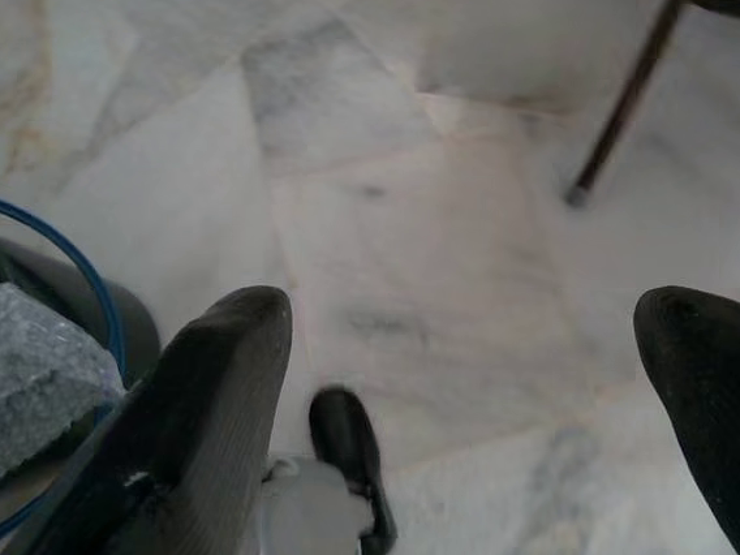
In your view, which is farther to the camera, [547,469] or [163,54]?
[163,54]

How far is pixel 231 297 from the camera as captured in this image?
0.311 feet

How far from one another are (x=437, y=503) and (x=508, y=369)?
171 millimetres

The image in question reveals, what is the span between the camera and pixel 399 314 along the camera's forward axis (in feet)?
2.078

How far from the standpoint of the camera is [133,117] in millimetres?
701

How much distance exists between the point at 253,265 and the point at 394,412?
24.6 cm

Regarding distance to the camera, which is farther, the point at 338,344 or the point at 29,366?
the point at 338,344

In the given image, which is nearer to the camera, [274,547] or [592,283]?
[274,547]

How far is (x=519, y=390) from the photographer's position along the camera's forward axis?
2.006 ft

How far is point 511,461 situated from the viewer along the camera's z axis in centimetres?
60.5

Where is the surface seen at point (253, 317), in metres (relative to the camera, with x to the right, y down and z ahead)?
(-0.018, 0.006, 0.082)

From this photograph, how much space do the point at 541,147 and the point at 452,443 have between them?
375 millimetres

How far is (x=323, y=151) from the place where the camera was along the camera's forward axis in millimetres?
669

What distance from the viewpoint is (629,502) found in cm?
59.3

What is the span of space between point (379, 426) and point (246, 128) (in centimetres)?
40.7

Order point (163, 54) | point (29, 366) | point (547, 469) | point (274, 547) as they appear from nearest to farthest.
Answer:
point (274, 547), point (29, 366), point (547, 469), point (163, 54)

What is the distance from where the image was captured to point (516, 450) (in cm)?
60.6

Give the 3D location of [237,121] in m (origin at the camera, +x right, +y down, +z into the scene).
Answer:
(-0.171, -0.202, 0.683)

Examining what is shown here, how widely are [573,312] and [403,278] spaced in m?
0.204

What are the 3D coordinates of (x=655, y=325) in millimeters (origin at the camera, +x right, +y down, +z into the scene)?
(50, 8, 91)

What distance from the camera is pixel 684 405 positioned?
0.084 metres

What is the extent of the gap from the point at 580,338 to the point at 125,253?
56.6 centimetres

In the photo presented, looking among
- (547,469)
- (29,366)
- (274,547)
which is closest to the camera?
(274,547)
